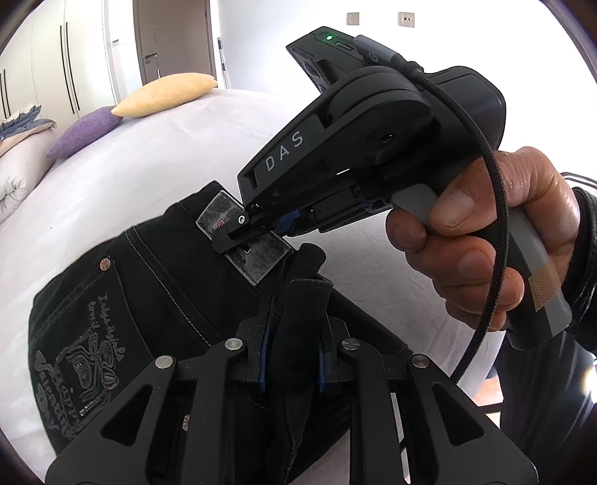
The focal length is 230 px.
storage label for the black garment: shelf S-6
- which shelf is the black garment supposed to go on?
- shelf S-6
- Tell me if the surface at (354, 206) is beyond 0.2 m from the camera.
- no
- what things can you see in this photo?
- bed, pillows, black denim clothing, hand-held gripper, hand, cabinets, door
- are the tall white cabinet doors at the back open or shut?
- they're shut
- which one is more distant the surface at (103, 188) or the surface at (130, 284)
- the surface at (103, 188)
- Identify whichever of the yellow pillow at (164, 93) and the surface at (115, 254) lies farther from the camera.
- the yellow pillow at (164, 93)
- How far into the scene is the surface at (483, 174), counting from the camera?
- about 0.061 m
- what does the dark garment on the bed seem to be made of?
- it looks like it's made of black denim.
